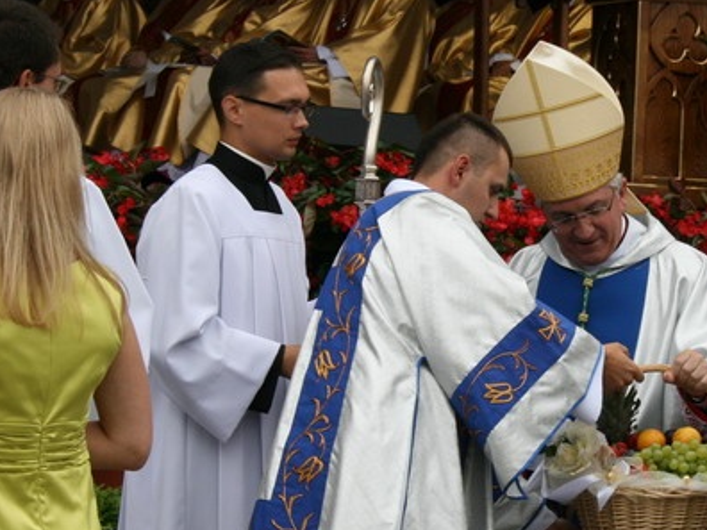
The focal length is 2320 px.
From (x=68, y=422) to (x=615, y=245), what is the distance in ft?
6.08

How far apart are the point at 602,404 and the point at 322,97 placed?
647 centimetres

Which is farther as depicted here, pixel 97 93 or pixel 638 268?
pixel 97 93

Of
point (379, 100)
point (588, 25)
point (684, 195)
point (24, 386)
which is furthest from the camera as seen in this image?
point (588, 25)

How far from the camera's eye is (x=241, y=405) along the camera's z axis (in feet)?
17.8

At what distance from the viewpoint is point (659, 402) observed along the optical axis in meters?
5.59

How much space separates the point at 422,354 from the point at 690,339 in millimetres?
921

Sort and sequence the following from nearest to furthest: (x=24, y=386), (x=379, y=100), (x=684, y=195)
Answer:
(x=24, y=386)
(x=379, y=100)
(x=684, y=195)

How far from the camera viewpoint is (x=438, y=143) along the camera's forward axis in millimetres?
5117

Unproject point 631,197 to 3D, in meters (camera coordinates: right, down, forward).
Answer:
(0.71, -0.17, 5.92)

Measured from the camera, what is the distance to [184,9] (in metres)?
13.4

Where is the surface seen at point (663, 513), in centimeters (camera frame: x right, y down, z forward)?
(65, 52, 488)

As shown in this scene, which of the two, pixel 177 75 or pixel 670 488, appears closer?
pixel 670 488

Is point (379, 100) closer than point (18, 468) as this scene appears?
No

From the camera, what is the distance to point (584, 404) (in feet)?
16.1

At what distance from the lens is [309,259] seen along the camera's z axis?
8.21m

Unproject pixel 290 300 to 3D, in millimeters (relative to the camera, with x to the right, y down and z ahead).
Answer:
(-153, 87, 5664)

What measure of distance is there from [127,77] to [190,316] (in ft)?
24.1

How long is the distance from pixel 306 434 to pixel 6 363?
95 centimetres

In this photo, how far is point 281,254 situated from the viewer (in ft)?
18.5

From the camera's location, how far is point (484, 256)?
4.93 meters

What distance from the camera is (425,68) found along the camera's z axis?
41.1 feet

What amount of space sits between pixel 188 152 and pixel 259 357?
5406 millimetres
